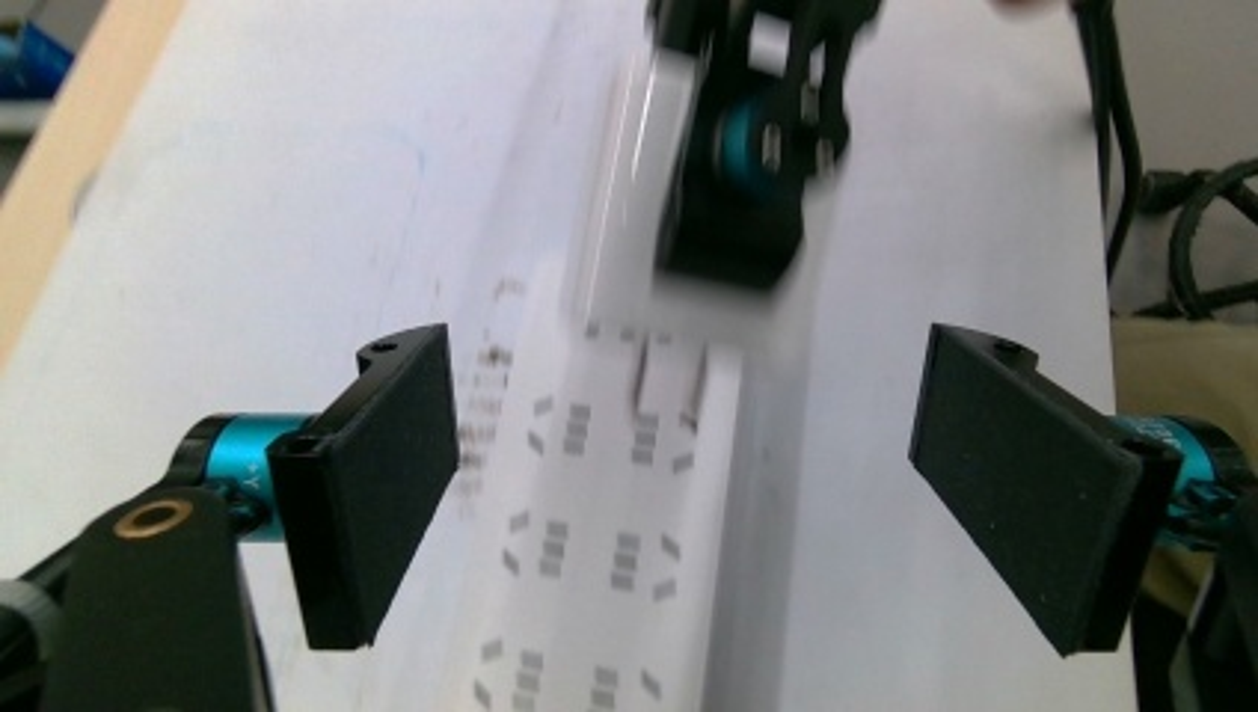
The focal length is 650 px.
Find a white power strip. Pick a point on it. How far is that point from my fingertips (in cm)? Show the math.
Where the fingertips would meet: pixel (684, 399), depth ~ 11.4 cm
White power strip: pixel (583, 630), depth ~ 21.0 cm
Forward = object depth - fingertip depth = 21.0 - 11.4 = 9.6 cm
Right of the fingertips ~ -2.5 cm
Down from the fingertips ~ 8.2 cm
Distance = sqrt(forward**2 + right**2 + down**2) = sqrt(9.6**2 + (-2.5)**2 + 8.2**2) = 12.9 cm
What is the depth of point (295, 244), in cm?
32.9
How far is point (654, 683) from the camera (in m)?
0.200
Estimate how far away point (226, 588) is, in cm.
5.6
